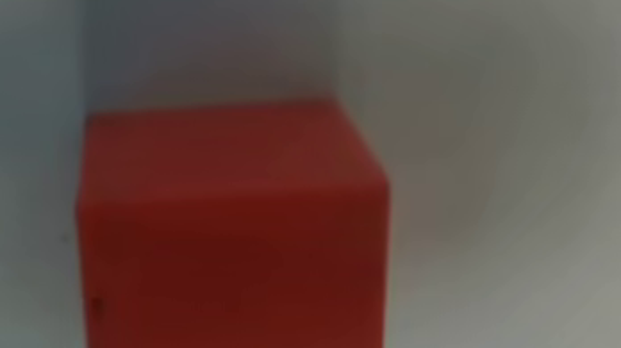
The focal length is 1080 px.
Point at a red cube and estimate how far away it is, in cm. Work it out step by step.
Pixel: (234, 220)
Edge pixels: (84, 290), (387, 272)
Size in pixels = sqrt((387 - 84)^2 + (290 - 272)^2) = 304 px
Physical size: about 4.1 cm
Depth = focal length * physical size / size in pixels = 1080 * 4.1 / 304 = 14.6 cm
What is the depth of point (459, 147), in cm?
18.5
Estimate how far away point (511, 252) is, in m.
0.194
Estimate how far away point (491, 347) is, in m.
0.202
